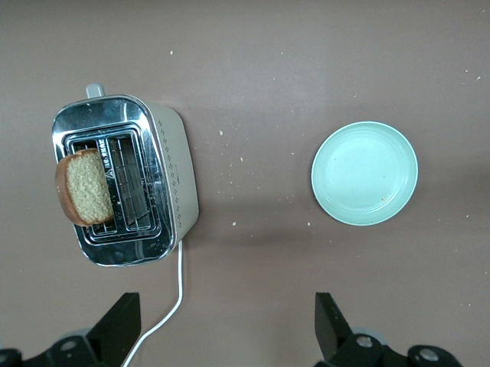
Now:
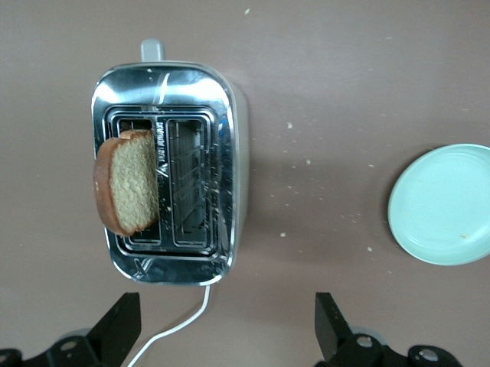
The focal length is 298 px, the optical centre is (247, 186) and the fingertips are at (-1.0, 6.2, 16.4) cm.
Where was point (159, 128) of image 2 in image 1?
[102, 144]
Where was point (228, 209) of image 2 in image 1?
[161, 195]
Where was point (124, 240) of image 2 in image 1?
[90, 234]
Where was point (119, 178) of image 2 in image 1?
[75, 182]
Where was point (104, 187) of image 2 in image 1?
[63, 189]
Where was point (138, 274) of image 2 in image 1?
[104, 260]
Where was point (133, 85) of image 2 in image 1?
[79, 116]
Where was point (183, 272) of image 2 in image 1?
[137, 252]
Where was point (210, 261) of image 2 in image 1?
[156, 238]
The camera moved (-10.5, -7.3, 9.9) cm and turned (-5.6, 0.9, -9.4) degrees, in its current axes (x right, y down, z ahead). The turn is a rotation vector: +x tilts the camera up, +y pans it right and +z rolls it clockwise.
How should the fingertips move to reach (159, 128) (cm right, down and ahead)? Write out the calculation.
Same point in image 1: (102, 144)
Lens distortion: small
With the camera's turn undone = (102, 144) rotated by (5.6, -0.9, 9.4) degrees = (104, 89)
Disparity in x = 104 - 159 = -55 px
Pixels from centre = 104 - 247 = -143 px
Depth = (focal length * move right - pixels from centre * move ahead) / disparity = (298 * (-10.5) - (-143) * 9.9) / (-55) = (-3129 - (-1415.7)) / (-55) = -1713.3 / (-55) = 31.2 cm
Right of the camera = (x - centre x) * depth / focal length = (159 - 247) * 31.2 / 298 = -9.2 cm
Down from the camera = (y - centre y) * depth / focal length = (128 - 186) * 31.2 / 298 = -6.1 cm
Offset = (right, down, depth) - fingertips = (-9.2, -6.1, 31.2) - (-1.0, 6.2, 16.4) = (-8.2, -12.3, 14.8) cm
Between the fingers? no
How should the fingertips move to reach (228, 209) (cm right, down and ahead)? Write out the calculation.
Same point in image 1: (161, 195)
Lens distortion: small
With the camera's turn undone = (161, 195) rotated by (5.6, -0.9, 9.4) degrees = (158, 151)
Disparity in x = 158 - 228 = -70 px
Pixels from centre = 158 - 247 = -89 px
Depth = (focal length * move right - pixels from centre * move ahead) / disparity = (298 * (-10.5) - (-89) * 9.9) / (-70) = (-3129 - (-881.1)) / (-70) = -2247.9 / (-70) = 32.1 cm
Right of the camera = (x - centre x) * depth / focal length = (228 - 247) * 32.1 / 298 = -2.0 cm
Down from the camera = (y - centre y) * depth / focal length = (209 - 186) * 32.1 / 298 = 2.5 cm
Offset = (right, down, depth) - fingertips = (-2.0, 2.5, 32.1) - (-1.0, 6.2, 16.4) = (-1.0, -3.7, 15.7) cm
Between the fingers? no
